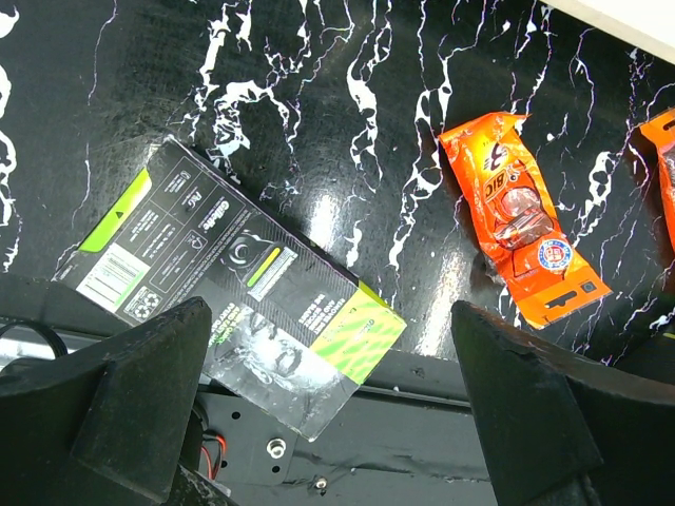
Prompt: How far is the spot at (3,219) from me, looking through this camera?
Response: About 24.7 cm

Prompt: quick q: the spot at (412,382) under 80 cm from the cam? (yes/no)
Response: Yes

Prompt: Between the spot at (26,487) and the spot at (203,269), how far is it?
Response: About 16.8 cm

